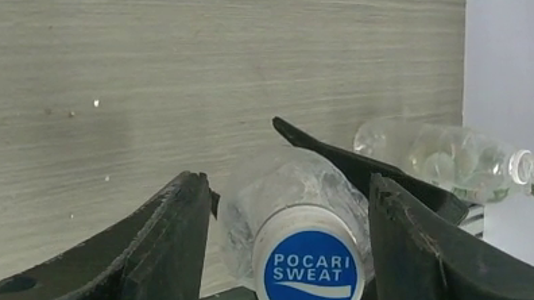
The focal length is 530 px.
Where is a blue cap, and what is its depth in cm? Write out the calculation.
Location: (308, 268)
Opposite edges: (254, 268), (363, 268)
Span in the image = 363 − 254 = 109 px
True span ≈ 2.9 cm
Depth = focal length × true span / span in the image = 530 × 2.9 / 109 = 14.1 cm
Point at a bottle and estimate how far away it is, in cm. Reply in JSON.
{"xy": [461, 160], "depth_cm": 51.0}
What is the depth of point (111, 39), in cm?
42.4
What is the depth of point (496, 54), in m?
0.75
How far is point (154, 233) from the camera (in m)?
0.10
